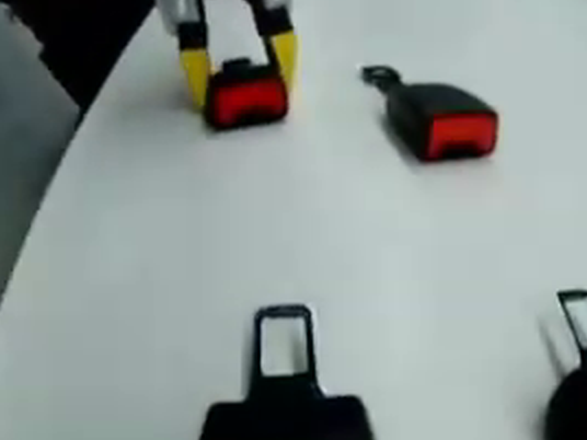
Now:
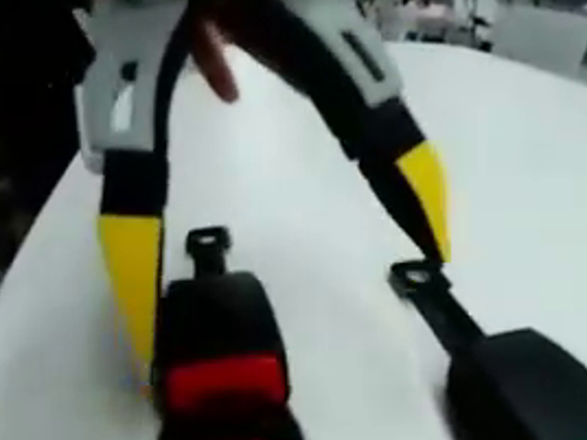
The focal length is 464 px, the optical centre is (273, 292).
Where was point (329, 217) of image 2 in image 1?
[325, 54]
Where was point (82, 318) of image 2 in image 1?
[156, 107]
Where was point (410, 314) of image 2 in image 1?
[370, 93]
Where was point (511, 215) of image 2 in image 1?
[465, 56]
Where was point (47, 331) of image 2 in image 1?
[132, 116]
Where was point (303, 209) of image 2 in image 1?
[307, 51]
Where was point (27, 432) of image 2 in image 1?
[123, 154]
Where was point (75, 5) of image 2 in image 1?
out of view
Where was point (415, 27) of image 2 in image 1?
out of view
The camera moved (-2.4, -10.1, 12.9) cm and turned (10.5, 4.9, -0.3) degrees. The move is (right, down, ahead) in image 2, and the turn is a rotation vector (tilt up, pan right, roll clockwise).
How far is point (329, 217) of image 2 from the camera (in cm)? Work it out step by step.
Match in image 1: (325, 54)
Lens distortion: too large to triangulate
Estimated depth ≈ 31.5 cm
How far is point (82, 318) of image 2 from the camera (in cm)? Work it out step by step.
Match in image 1: (156, 107)
Lens distortion: too large to triangulate
Estimated depth ≈ 23.3 cm
